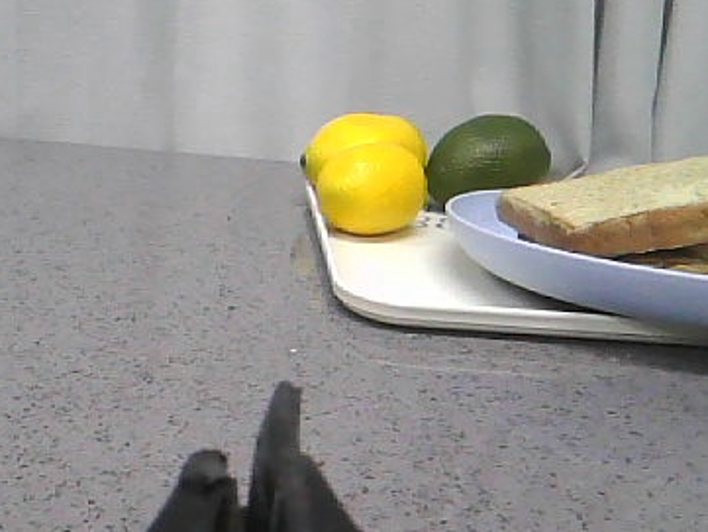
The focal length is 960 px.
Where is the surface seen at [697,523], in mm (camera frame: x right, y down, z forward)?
(110, 83, 323)

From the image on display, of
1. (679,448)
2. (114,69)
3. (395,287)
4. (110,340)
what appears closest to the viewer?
(679,448)

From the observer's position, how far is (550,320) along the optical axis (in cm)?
45.4

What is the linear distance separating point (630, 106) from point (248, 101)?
307mm

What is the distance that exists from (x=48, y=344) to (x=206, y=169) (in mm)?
358

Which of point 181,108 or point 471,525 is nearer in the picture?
point 471,525

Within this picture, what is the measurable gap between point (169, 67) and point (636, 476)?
529mm

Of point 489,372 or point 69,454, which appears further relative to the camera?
point 489,372

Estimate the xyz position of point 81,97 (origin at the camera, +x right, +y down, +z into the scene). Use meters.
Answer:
(-0.216, -0.134, 0.754)

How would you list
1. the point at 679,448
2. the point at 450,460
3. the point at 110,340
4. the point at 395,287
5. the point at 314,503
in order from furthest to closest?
1. the point at 395,287
2. the point at 110,340
3. the point at 679,448
4. the point at 450,460
5. the point at 314,503

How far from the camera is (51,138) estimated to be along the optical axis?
2.499 feet

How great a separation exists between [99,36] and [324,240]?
1.058 ft

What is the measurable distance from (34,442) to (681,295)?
0.917 ft

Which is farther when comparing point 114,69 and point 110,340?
point 114,69

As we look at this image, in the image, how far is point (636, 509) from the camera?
32.5 cm

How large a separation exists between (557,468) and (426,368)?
0.282ft

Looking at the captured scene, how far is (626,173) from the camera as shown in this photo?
56.8 cm

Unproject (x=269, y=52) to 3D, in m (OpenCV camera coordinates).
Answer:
(-0.067, -0.168, 0.762)

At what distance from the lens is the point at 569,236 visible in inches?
18.26

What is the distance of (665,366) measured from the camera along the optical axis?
17.83 inches

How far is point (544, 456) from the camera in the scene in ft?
1.153

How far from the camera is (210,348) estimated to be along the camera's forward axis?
0.405m

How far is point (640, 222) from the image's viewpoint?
47.0 centimetres
